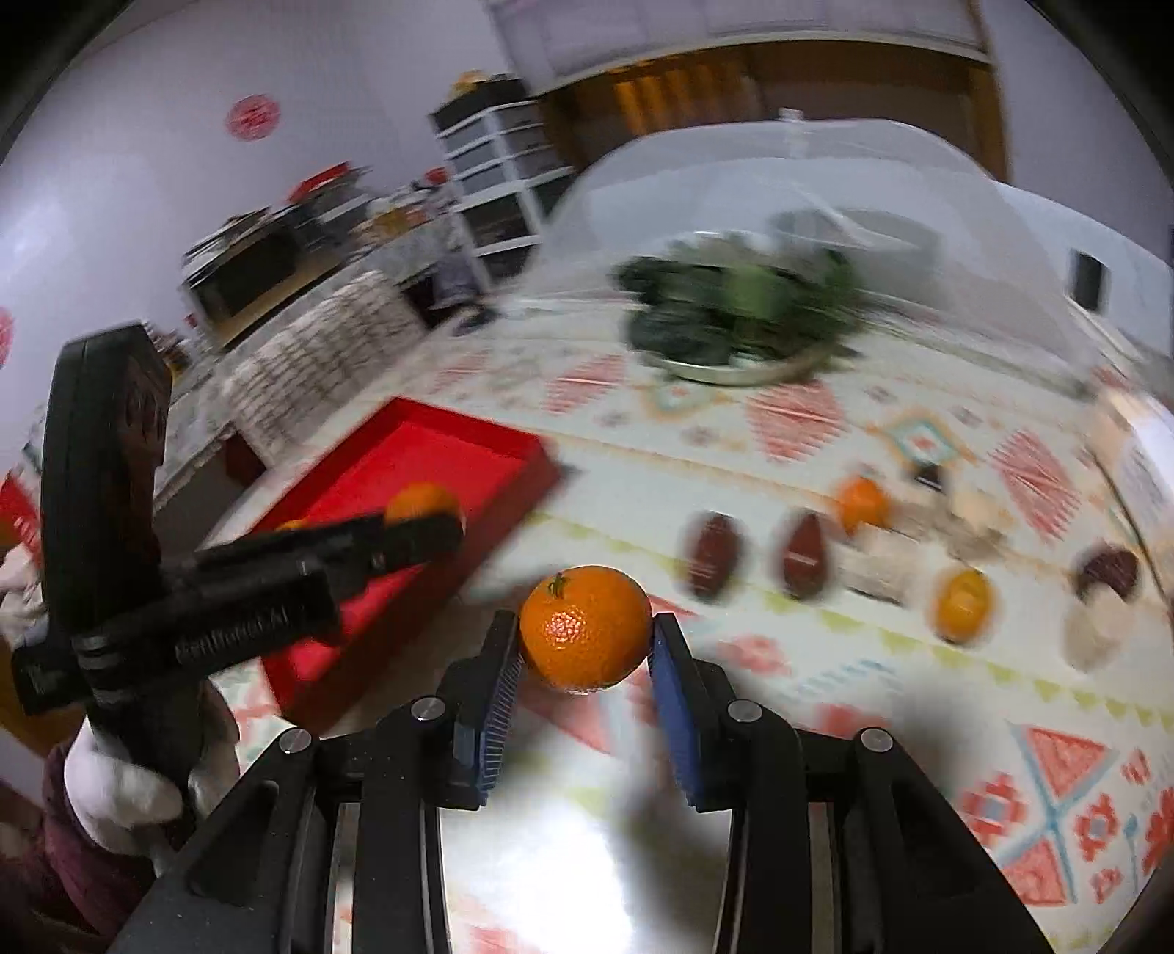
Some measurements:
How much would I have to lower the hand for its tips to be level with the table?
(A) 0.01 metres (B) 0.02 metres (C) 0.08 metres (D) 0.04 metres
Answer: (C) 0.08 metres
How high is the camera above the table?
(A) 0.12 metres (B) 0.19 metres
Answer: (B) 0.19 metres
